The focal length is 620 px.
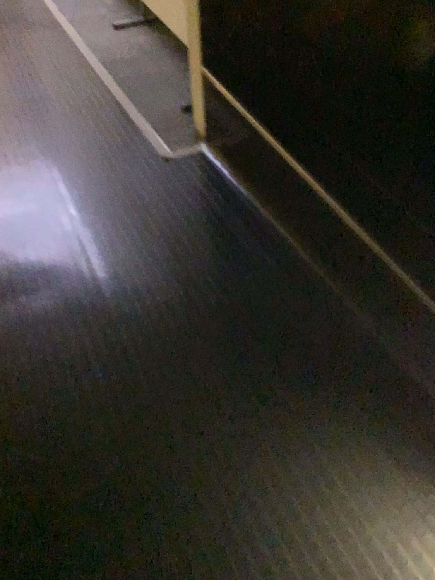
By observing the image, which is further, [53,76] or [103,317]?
[53,76]

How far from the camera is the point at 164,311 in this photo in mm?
1831

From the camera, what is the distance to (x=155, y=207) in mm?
2260

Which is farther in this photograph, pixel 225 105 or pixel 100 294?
pixel 225 105

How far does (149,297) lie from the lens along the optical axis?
1.89 meters

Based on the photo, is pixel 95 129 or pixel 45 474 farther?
pixel 95 129

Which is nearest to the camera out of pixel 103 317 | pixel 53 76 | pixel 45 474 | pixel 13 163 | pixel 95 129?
pixel 45 474

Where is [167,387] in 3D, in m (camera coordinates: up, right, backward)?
(-0.25, -0.13, -1.63)

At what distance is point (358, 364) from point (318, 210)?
461 mm

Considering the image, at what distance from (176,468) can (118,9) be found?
3.66 m

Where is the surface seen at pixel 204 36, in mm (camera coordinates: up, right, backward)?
(918, -45, -2202)

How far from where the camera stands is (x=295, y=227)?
200cm

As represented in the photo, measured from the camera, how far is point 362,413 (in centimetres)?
152

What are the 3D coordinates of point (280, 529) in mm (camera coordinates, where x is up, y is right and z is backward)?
(-497, 132, -1317)

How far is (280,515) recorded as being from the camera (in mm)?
1337

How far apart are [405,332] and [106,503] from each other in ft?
2.70

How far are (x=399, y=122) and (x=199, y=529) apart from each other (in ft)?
3.16

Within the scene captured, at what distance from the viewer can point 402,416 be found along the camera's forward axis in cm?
151

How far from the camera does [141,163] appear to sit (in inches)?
99.1

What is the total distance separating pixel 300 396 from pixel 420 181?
61 centimetres

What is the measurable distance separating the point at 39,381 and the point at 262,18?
3.90 ft

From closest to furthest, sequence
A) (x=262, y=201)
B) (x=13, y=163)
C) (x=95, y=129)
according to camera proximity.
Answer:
(x=262, y=201), (x=13, y=163), (x=95, y=129)

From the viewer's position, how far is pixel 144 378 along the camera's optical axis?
1653mm
